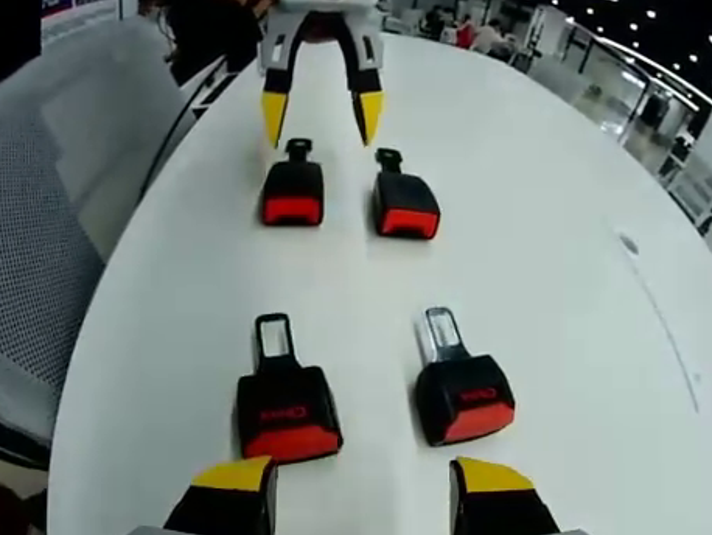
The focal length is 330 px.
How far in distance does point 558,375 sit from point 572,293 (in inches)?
4.04

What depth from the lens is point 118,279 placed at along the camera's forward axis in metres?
0.212

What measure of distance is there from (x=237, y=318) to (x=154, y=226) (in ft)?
0.429

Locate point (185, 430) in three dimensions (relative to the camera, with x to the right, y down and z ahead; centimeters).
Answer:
(-9.8, 9.1, 15.4)

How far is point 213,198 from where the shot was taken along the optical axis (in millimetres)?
285

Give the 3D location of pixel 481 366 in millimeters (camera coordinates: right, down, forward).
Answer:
(72, 55, 172)

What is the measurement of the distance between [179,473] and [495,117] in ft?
2.301

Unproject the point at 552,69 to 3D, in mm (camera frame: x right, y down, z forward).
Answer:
(985, -1029, 1222)

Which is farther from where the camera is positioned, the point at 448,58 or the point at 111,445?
the point at 448,58

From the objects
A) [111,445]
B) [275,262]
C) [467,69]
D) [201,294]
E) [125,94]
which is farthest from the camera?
[467,69]

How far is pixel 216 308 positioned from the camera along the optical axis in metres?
0.211

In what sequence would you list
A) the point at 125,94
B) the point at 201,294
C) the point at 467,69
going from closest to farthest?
the point at 201,294, the point at 125,94, the point at 467,69

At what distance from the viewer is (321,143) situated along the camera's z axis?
37.2cm

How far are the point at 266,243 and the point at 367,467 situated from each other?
0.591 ft

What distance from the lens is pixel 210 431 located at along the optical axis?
6.18 inches

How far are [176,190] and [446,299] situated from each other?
10.68 inches

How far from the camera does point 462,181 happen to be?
364 millimetres

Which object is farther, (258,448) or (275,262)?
(275,262)

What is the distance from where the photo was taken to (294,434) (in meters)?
0.143

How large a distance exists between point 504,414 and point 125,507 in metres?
0.223

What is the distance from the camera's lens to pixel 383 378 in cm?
19.7

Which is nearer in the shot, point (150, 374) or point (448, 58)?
point (150, 374)

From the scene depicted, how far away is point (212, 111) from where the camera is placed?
0.420 m
